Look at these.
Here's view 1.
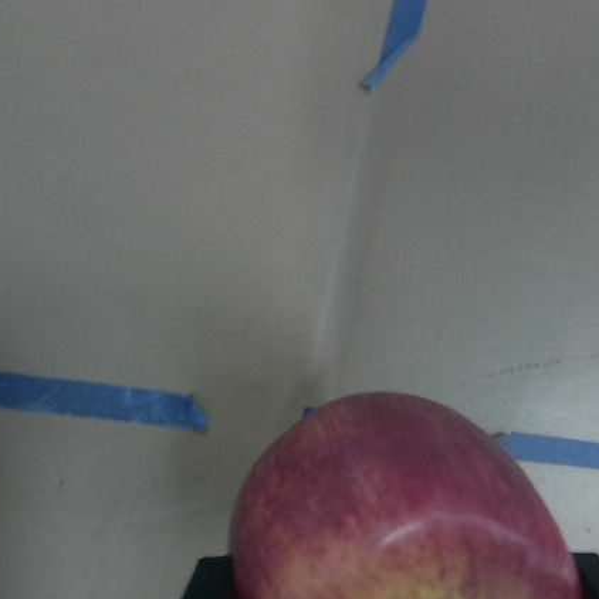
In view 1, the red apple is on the right.
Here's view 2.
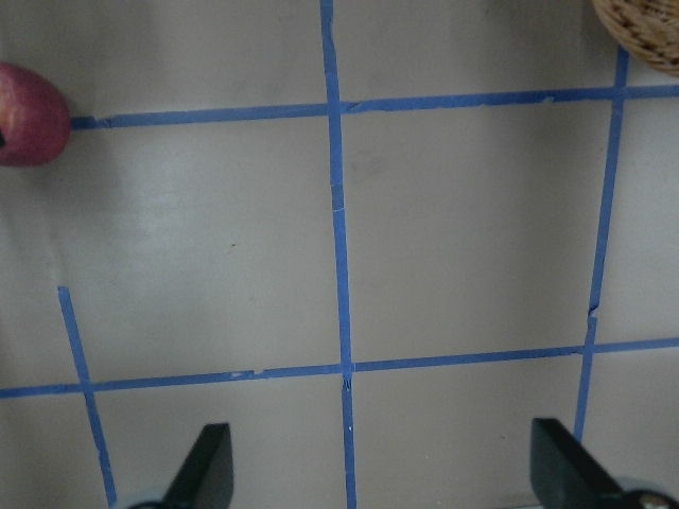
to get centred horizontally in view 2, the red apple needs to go right.
